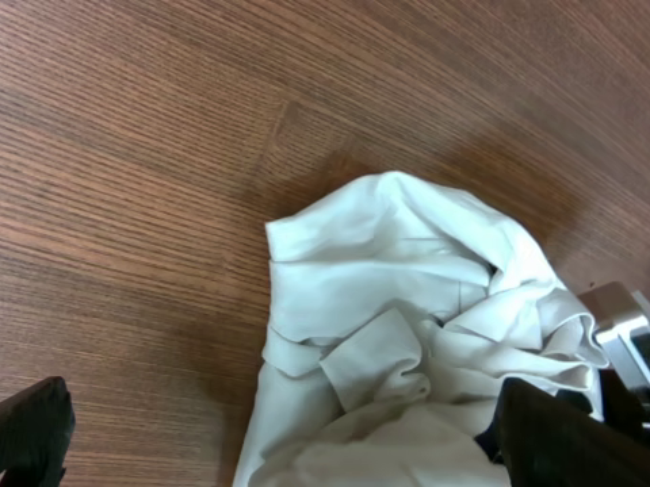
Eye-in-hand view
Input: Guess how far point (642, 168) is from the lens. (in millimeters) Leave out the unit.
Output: 306
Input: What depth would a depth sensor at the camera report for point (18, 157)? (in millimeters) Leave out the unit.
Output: 152
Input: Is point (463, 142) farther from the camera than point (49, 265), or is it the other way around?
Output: point (463, 142)
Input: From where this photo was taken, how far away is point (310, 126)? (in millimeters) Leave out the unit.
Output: 198
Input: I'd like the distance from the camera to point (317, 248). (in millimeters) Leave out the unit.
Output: 205
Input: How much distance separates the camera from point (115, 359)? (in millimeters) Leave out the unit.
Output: 187
